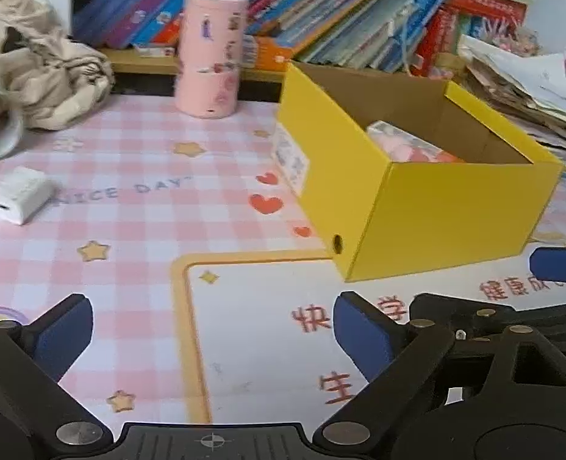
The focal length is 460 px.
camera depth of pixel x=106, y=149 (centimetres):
48.4
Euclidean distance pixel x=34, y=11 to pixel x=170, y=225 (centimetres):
37.3
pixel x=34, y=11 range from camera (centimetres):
49.0
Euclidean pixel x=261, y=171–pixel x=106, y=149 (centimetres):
18.0
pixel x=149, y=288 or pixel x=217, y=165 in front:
pixel x=149, y=288
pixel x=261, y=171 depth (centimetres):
51.0
